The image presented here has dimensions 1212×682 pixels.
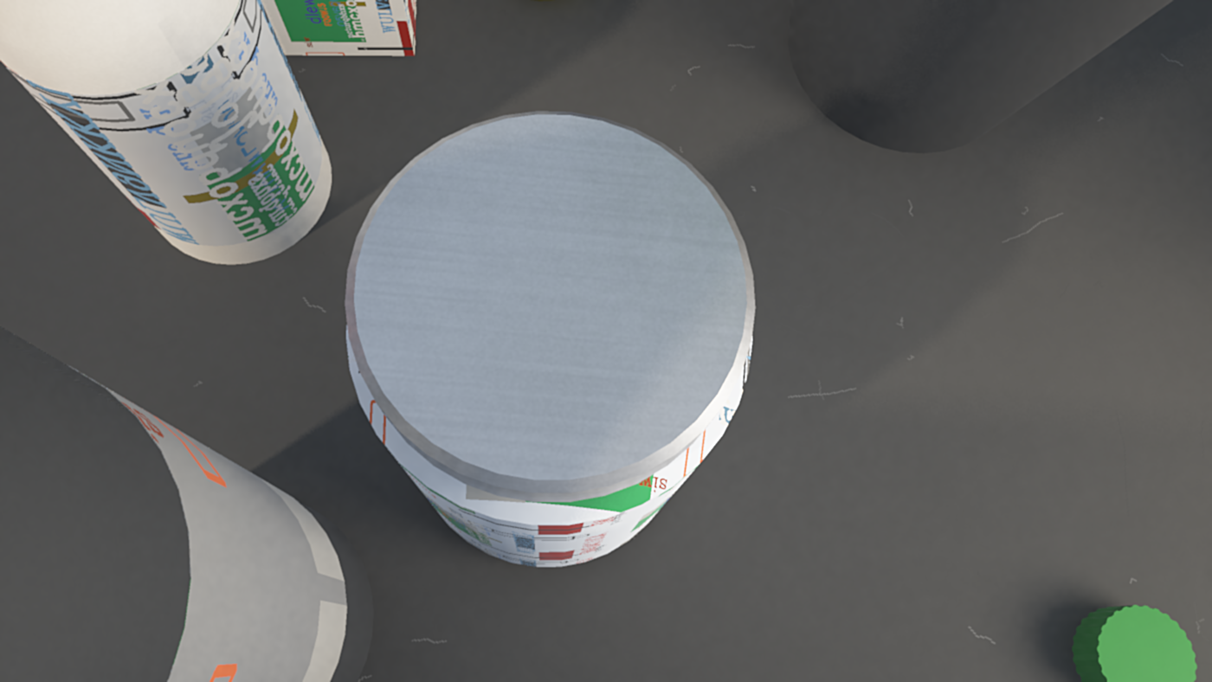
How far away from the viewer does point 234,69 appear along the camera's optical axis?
0.228 meters

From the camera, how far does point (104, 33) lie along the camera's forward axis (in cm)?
19.4

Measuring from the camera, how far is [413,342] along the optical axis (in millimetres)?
167

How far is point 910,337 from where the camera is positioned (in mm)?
312

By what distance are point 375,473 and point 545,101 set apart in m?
0.144

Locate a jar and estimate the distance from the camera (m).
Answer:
[549, 330], 0.170 m

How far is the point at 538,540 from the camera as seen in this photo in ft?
0.672

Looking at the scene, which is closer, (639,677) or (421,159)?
(421,159)

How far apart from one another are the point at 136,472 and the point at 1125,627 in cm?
27.2

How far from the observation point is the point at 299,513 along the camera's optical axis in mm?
221

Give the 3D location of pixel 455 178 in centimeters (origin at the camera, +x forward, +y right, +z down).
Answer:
(17.8, -2.9, -3.1)

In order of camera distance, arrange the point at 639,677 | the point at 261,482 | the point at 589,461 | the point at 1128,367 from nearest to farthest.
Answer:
the point at 589,461
the point at 261,482
the point at 639,677
the point at 1128,367

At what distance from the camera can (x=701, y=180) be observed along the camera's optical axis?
0.596ft

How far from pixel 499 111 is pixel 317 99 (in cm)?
6.4

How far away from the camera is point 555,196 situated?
178 mm

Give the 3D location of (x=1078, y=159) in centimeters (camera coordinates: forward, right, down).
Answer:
(33.8, 17.3, -6.6)

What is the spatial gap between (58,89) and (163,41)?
29mm
